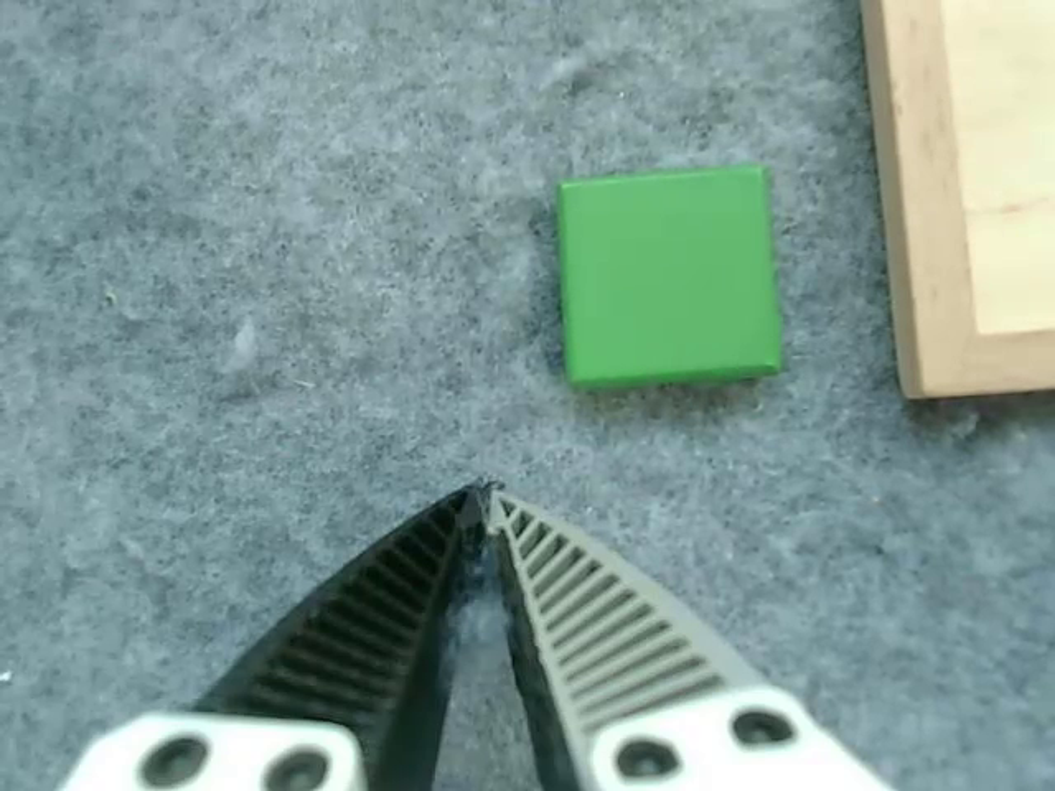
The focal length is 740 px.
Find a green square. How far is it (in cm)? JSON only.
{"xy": [668, 274], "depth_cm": 12.2}
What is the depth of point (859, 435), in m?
0.126
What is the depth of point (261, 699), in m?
0.082
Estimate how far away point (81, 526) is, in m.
0.141
